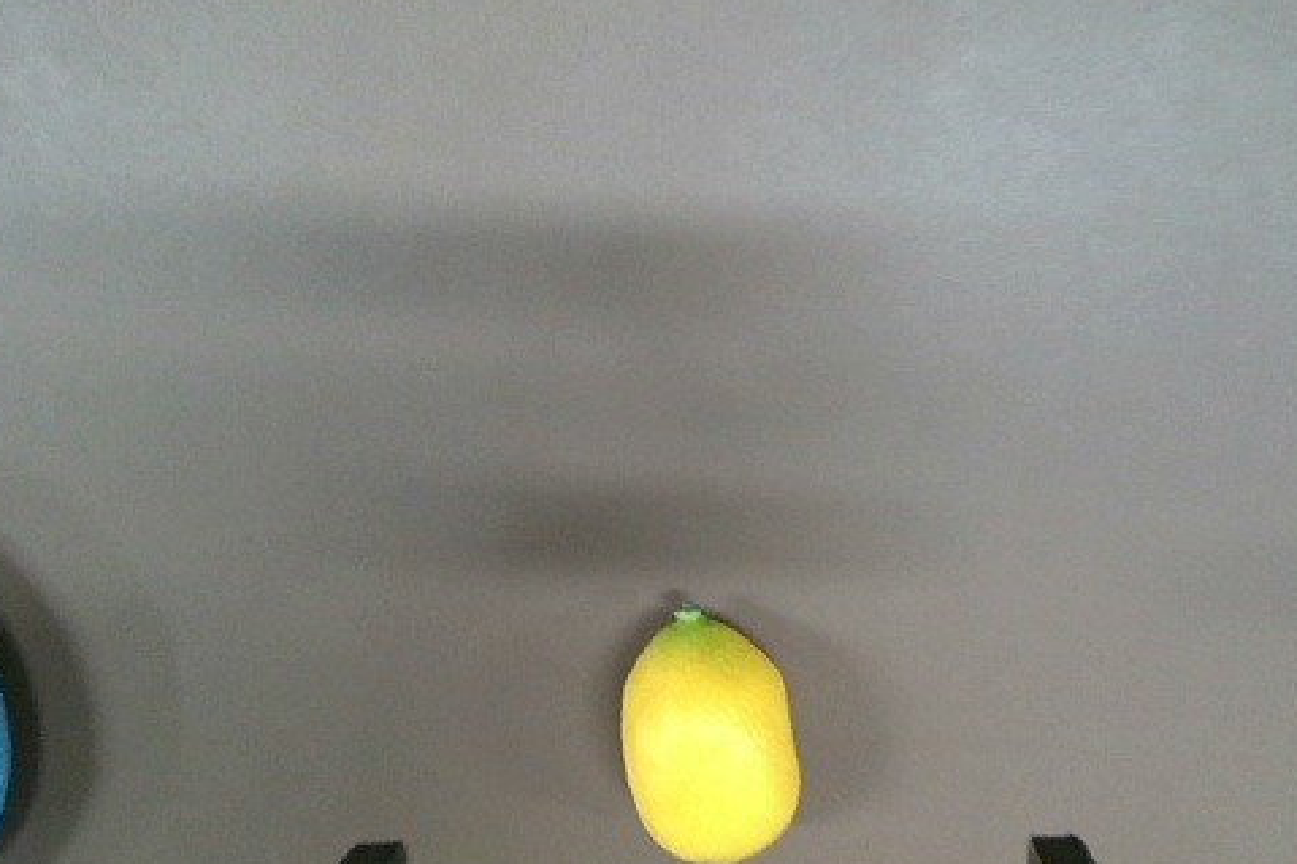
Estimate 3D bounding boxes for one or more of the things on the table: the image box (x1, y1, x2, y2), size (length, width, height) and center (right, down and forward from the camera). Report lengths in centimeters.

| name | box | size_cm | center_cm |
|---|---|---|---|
| yellow lemon | [623, 604, 801, 864] | [7.8, 5.4, 5.9] | [2.3, 9.9, 36.1] |

